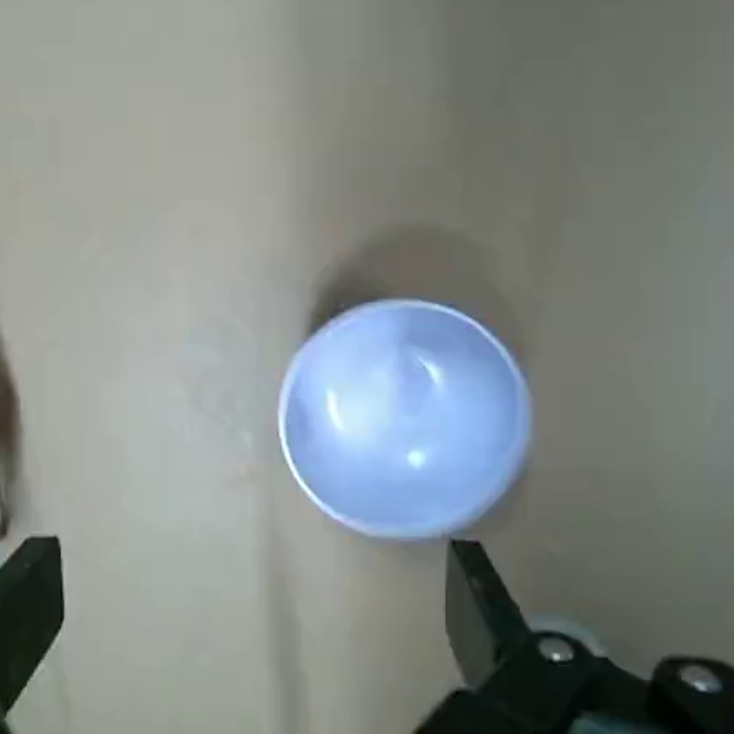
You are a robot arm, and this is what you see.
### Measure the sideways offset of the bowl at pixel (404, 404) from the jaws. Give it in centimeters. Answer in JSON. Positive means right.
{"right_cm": 7.2}

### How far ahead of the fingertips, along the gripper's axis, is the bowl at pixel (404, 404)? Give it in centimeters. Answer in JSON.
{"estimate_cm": 24.6}

